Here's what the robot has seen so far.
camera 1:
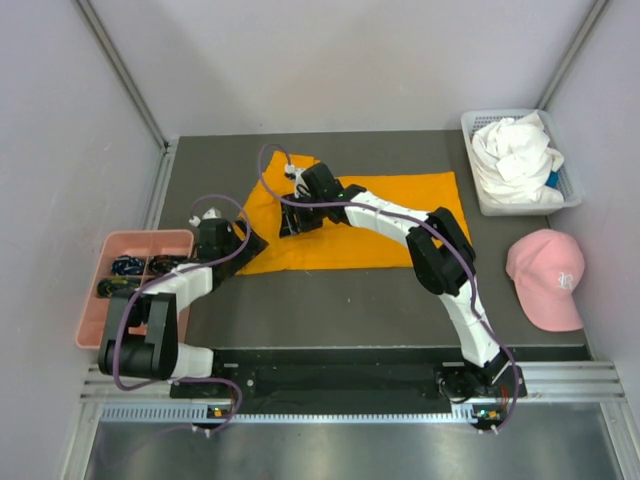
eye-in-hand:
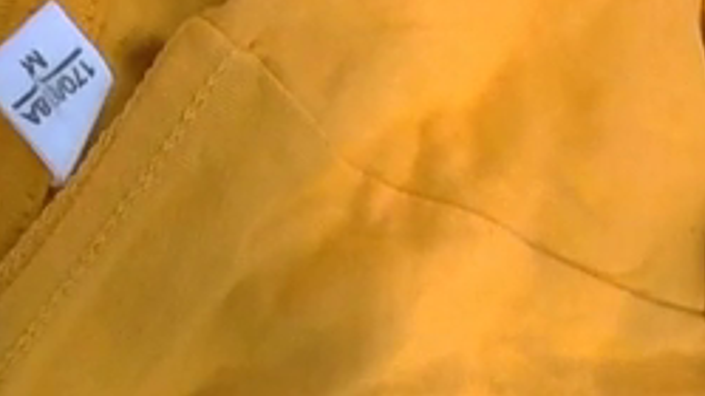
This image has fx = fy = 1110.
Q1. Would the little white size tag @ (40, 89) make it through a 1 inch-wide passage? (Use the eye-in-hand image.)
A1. Yes.

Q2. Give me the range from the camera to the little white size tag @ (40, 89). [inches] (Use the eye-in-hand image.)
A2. Roughly 5.0 inches.

